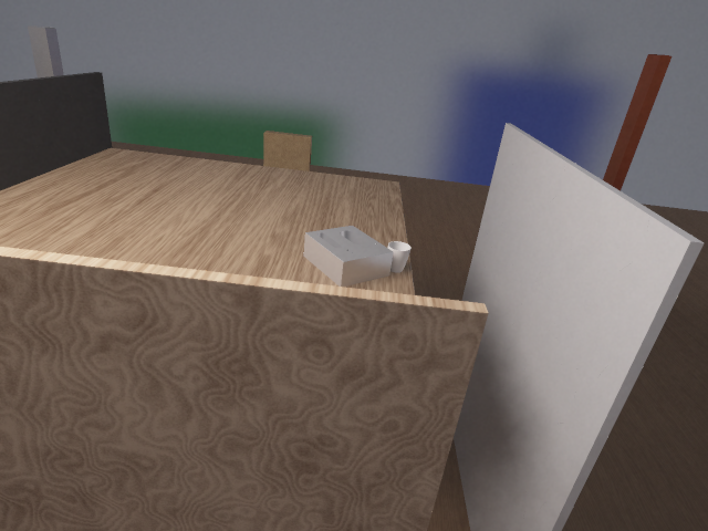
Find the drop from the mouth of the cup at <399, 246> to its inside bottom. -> ~6 centimetres
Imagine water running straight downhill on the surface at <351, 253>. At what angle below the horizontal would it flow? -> ~1 degree
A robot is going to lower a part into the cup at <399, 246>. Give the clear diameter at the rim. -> ~5 centimetres
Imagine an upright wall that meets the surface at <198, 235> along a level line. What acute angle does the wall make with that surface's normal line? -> ~0 degrees
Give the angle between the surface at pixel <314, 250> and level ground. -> ~90 degrees
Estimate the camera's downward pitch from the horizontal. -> ~26 degrees
